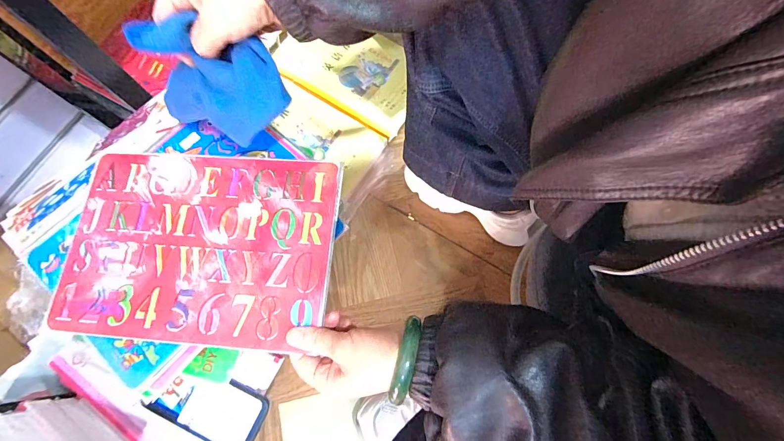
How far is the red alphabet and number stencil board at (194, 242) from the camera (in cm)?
35.9
